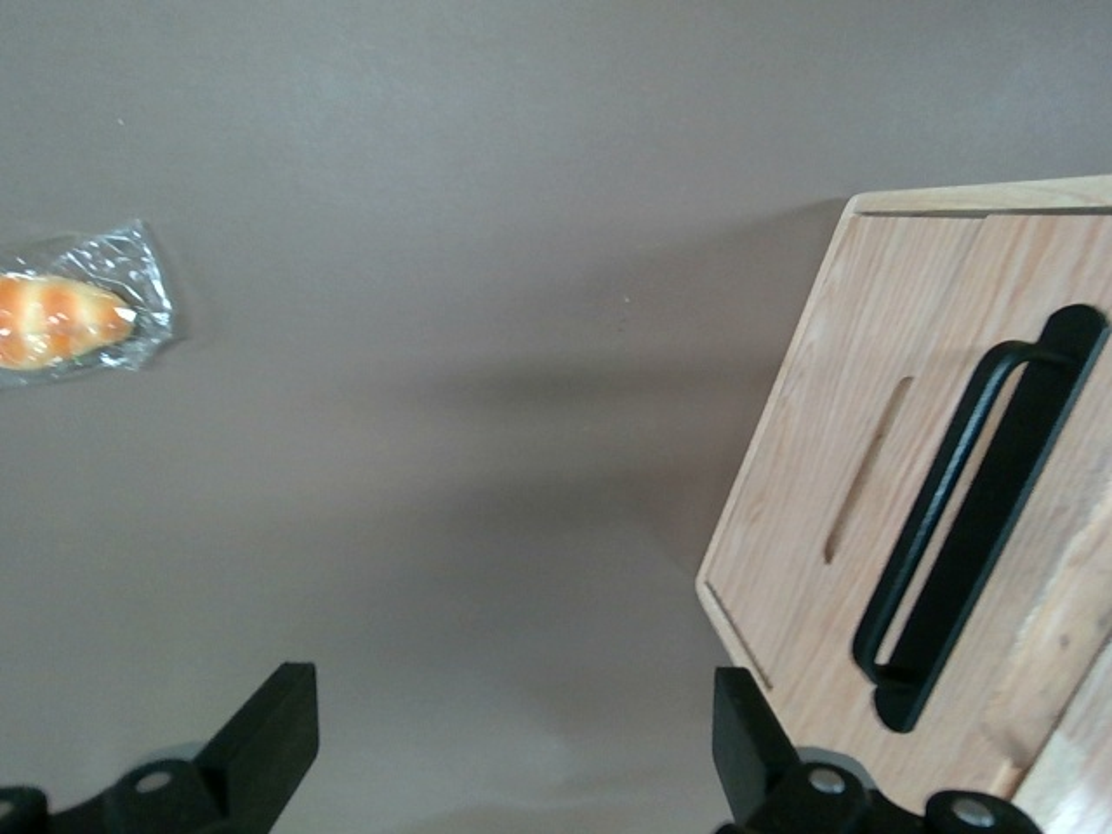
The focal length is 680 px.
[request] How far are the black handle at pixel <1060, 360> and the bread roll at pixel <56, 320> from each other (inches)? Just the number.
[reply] 21.5
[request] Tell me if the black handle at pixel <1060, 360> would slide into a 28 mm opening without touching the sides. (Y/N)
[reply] N.
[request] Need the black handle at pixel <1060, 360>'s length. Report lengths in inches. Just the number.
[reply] 7.3
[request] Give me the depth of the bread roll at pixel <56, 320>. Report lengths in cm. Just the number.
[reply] 42.4
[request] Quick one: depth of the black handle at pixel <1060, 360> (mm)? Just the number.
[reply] 272
